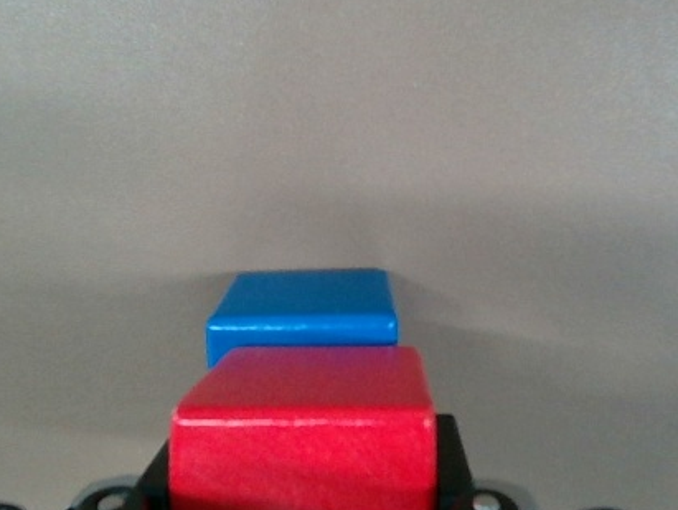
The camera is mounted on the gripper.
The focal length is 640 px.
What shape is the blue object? It is a box shape with flat faces and slightly rounded edges.
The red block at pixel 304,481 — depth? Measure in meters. About 0.125 meters
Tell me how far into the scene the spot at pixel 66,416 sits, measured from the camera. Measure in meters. About 0.223 meters
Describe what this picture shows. A glossy red block sits in front of a blue block on a plain greyish surface, with black gripper parts on either side of the red one.
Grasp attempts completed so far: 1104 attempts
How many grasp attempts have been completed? 1104 attempts
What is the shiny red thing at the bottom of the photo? A red block
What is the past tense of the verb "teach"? Taught
